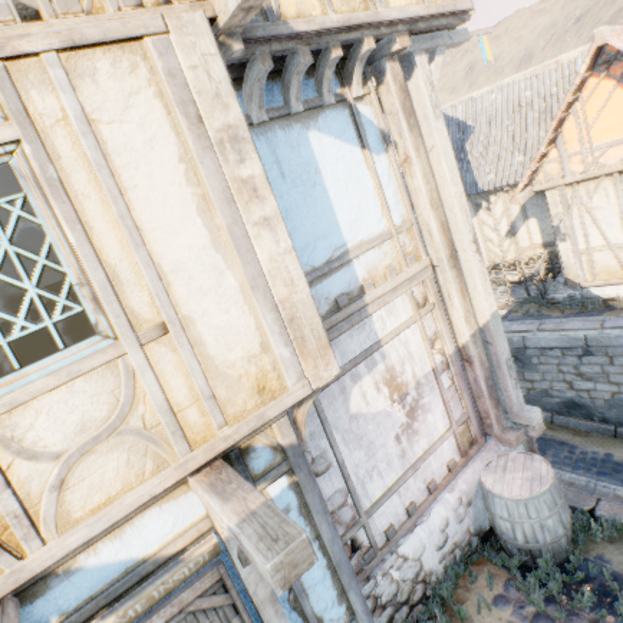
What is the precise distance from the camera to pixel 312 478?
4.11 meters

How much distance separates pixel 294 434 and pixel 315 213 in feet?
8.40

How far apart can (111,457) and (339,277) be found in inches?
128

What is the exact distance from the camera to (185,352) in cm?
327

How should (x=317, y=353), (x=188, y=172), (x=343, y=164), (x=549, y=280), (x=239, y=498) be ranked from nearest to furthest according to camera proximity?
(x=239, y=498) → (x=188, y=172) → (x=317, y=353) → (x=343, y=164) → (x=549, y=280)

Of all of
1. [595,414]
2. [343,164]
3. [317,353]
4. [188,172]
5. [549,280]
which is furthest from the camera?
[549,280]

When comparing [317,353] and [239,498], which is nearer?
[239,498]

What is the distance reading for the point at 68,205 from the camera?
2.84 m

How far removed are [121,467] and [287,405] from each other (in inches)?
50.0

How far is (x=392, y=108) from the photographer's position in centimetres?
592

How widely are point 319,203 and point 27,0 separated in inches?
126

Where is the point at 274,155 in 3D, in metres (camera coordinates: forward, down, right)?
(4.97, -1.71, -0.40)

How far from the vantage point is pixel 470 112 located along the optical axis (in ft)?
52.9

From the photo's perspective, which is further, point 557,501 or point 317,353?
point 557,501

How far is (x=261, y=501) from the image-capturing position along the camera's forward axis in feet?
9.08

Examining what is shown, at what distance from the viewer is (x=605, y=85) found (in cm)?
1016

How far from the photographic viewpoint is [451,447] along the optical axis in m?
6.78

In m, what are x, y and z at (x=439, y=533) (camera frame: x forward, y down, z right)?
(6.29, 2.97, 1.73)

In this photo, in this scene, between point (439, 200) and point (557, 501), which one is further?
point (439, 200)

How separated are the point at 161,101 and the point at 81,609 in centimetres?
351

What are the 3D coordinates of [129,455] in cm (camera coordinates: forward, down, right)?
(314, 97, -123)

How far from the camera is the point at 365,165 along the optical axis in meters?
5.76

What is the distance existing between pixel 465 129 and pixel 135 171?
15617mm
